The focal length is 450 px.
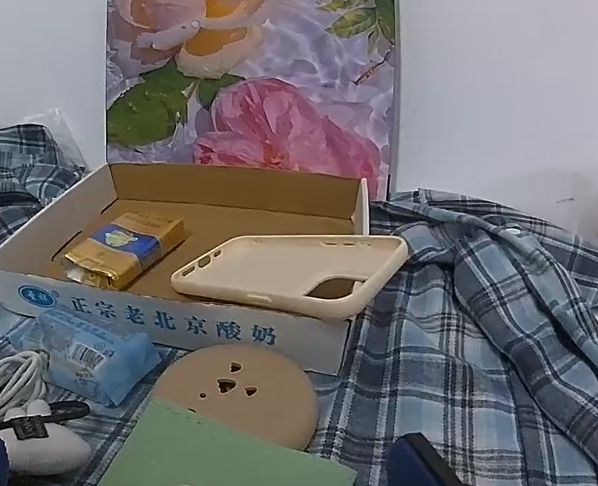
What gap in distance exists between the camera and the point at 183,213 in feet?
1.272

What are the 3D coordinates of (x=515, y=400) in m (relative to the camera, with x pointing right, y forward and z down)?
(0.122, 0.217, 0.079)

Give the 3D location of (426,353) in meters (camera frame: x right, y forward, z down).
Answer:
(0.074, 0.243, 0.059)

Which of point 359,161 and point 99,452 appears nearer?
point 99,452

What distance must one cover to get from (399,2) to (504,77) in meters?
0.122

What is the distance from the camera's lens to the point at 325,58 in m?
0.376

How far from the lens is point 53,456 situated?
0.151m

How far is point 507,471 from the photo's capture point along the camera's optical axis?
17.8 centimetres

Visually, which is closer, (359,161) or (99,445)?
(99,445)

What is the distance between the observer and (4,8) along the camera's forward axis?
0.454 metres

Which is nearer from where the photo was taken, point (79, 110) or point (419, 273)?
point (419, 273)

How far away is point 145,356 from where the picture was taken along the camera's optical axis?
0.720 feet

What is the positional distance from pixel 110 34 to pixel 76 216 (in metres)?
0.216

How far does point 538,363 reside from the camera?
22.6cm

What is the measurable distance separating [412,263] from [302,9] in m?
0.237

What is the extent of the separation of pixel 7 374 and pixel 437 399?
0.747 feet

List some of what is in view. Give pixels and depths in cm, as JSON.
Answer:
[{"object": "cream phone case", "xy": [291, 269], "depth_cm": 27.0}, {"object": "blue plaid shirt", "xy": [526, 372], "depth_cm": 22.6}, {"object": "open cardboard box", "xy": [166, 320], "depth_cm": 23.4}, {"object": "tan round disc", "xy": [239, 394], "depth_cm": 20.1}, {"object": "floral board", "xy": [254, 40], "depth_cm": 38.7}, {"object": "yellow packet", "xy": [125, 250], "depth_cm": 30.2}]

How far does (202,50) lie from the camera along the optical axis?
402mm
